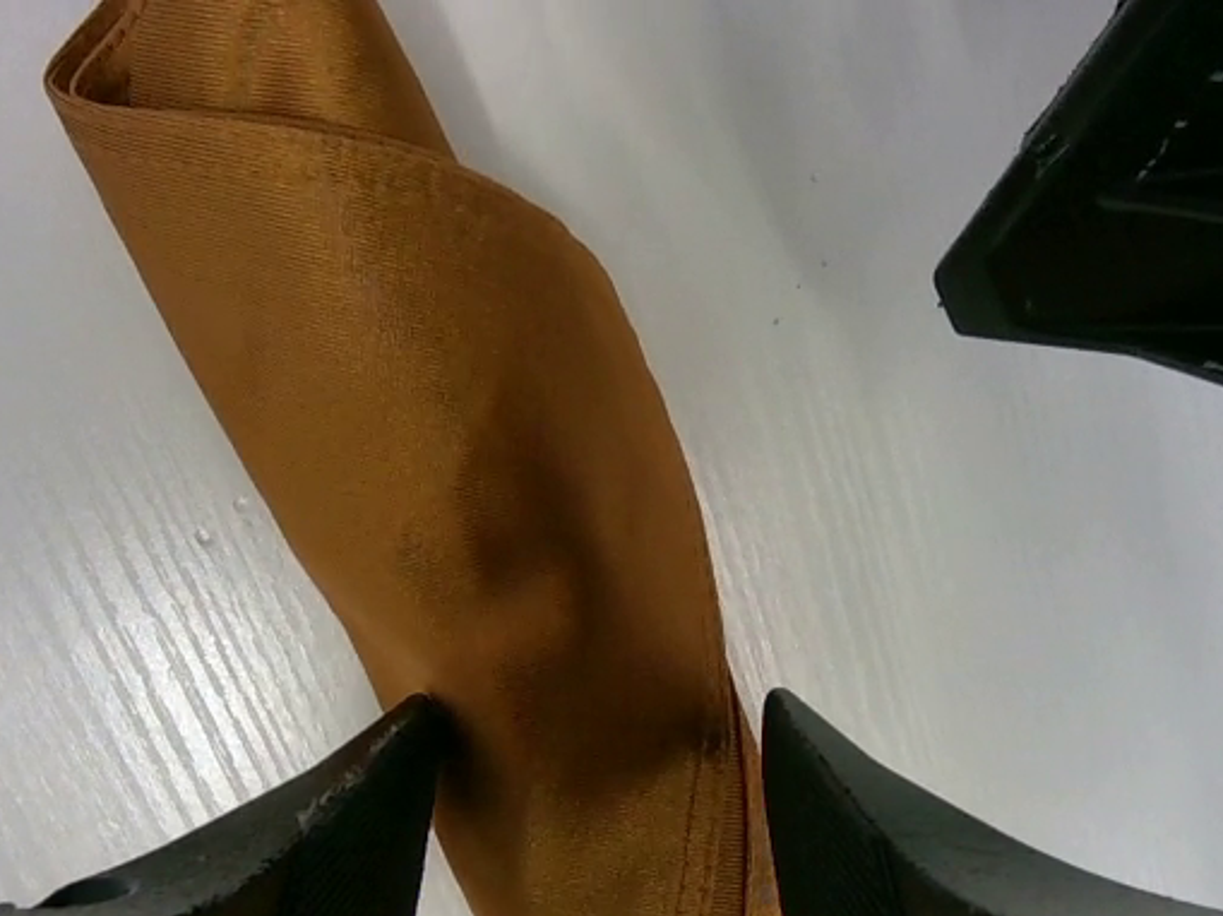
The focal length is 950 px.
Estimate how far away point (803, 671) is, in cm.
18.5
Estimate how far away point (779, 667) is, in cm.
18.4
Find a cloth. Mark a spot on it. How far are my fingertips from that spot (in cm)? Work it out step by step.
Where the fingertips would meet: pixel (591, 699), depth ≈ 14.9 cm
Cloth: pixel (414, 359), depth ≈ 12.5 cm
Forward = object depth - fingertip depth = 12.5 - 14.9 = -2.4 cm
Right of the fingertips ≈ -2.3 cm
Down from the fingertips ≈ -4.8 cm
Total distance = sqrt(forward^2 + right^2 + down^2) = sqrt((-2.4)^2 + (-2.3)^2 + (-4.8)^2) = 5.8 cm
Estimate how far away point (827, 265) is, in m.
0.171
